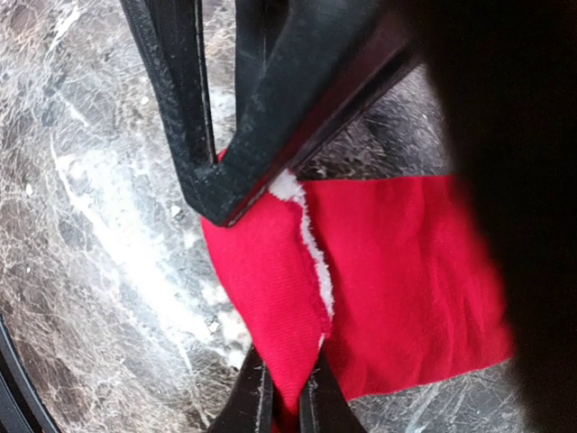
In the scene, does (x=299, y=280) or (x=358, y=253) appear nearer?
(x=299, y=280)

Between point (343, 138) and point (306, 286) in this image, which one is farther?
point (343, 138)

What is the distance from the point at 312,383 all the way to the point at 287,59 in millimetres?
54

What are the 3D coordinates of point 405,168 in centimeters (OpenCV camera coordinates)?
(4.7, -1.9, 10.9)

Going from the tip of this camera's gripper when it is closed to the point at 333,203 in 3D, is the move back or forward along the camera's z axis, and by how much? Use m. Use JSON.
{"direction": "forward", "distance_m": 0.022}

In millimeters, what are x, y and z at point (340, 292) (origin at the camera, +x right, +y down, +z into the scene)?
(20, 24, 97)

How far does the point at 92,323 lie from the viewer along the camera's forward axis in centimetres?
9.6

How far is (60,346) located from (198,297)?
2.54 inches

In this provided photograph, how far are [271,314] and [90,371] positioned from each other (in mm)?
83

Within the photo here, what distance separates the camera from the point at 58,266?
98 mm

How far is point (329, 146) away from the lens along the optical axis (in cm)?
10.9

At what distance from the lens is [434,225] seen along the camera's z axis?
102mm

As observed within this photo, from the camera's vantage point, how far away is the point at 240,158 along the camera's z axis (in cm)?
6.1

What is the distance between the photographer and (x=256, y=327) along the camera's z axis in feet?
0.229

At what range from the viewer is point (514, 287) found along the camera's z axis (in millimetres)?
100

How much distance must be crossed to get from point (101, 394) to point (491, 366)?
16.0 centimetres

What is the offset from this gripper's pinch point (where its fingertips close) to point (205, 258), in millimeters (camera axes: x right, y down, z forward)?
(-26, -16, 21)

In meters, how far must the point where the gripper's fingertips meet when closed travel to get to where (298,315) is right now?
0.013

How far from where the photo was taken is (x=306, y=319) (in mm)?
70

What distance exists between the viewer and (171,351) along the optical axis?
0.318 feet

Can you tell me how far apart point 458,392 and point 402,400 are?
0.027 metres

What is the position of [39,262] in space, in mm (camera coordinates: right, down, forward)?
(-97, 18, 98)

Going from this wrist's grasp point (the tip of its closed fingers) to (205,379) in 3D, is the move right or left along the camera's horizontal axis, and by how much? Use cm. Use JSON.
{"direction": "left", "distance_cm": 2.7}

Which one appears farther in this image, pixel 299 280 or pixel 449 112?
pixel 449 112

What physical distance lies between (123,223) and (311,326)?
75mm
